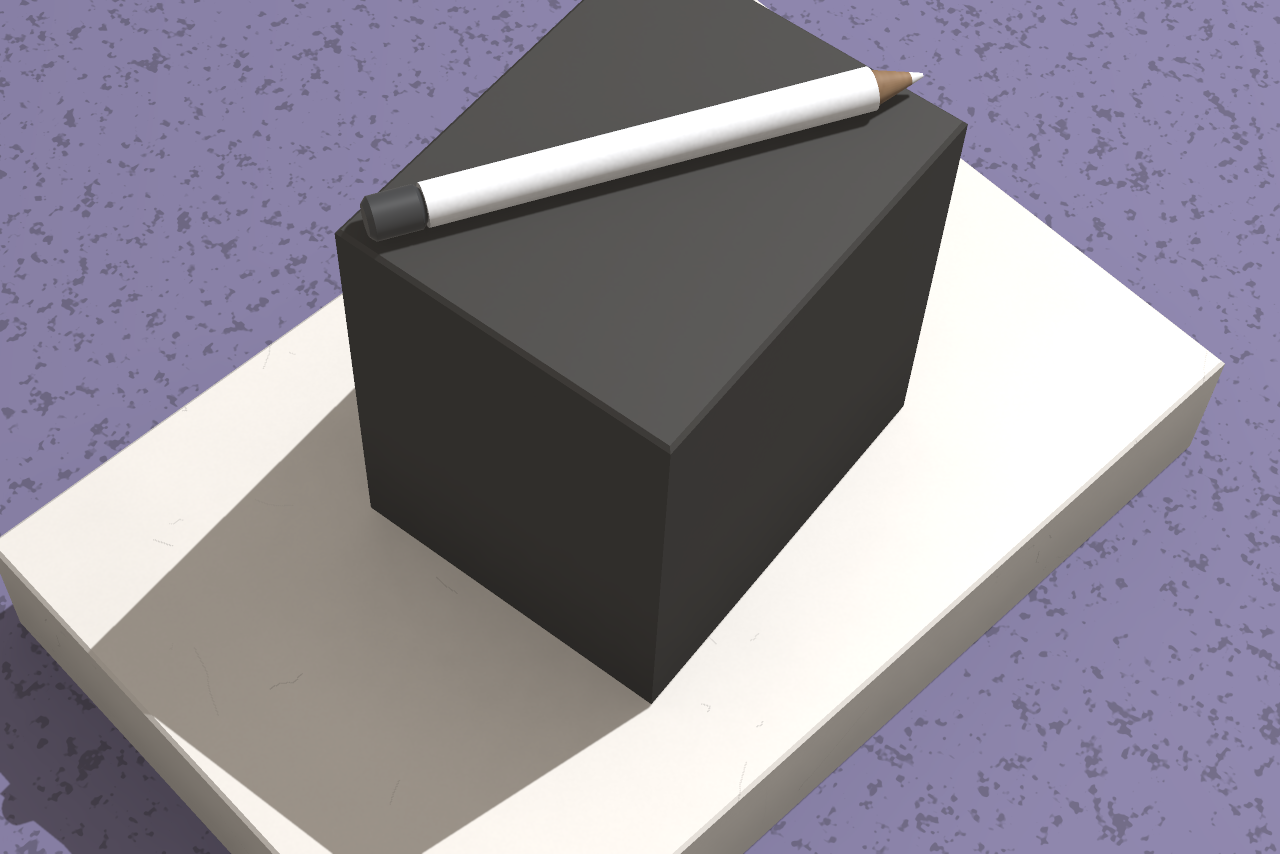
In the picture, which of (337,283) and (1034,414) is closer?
(1034,414)

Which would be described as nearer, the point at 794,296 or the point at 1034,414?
the point at 794,296

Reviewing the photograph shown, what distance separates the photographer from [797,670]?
1.467 ft

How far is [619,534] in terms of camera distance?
1.307ft

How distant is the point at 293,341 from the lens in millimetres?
485

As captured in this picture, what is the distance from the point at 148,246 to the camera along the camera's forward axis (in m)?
0.539

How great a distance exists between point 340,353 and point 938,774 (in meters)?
0.150

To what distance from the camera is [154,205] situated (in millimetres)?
545

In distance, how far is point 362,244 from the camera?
38.5cm

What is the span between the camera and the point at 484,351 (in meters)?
0.383

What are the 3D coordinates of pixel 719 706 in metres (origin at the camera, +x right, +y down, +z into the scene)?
(0.015, 0.053, 0.443)

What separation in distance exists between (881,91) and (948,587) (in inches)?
4.26

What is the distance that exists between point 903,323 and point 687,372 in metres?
0.082

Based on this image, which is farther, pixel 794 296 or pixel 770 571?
pixel 770 571

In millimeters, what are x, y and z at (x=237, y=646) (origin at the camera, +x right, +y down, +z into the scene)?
(-77, 42, 446)

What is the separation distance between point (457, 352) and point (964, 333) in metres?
0.142

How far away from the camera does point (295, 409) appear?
1.561 feet
